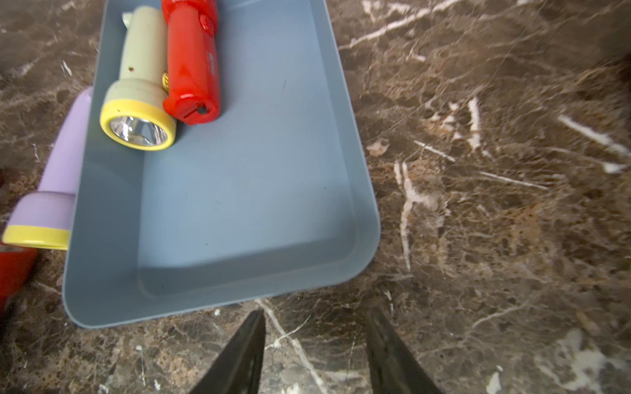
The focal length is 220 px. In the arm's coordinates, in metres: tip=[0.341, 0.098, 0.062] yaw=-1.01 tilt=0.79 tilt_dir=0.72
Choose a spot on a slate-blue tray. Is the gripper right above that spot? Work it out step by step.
Slate-blue tray: at (239, 204)
Where the gripper would land: (327, 305)
Offset right in the image: about -0.067 m
Offset up in the image: about 0.064 m
Image right, in the arm's axes = (cos(yaw), sin(yaw)) = (cos(-1.01), sin(-1.01)) = (0.532, -0.847)
Image up, in the arm's axes = (-sin(yaw), cos(yaw)) = (0.847, 0.532)
Move = offset right * image right + offset up * image up = -0.067 * (0.532, -0.847) + 0.064 * (0.847, 0.532) = (0.019, 0.091) m
Goal = tip + move = (0.341, 0.098) + (0.019, 0.091) = (0.360, 0.189) m
Distance to move = sqrt(0.019^2 + 0.091^2) = 0.093 m
Lined up (within 0.02 m)? 0.093 >= 0.02, so no
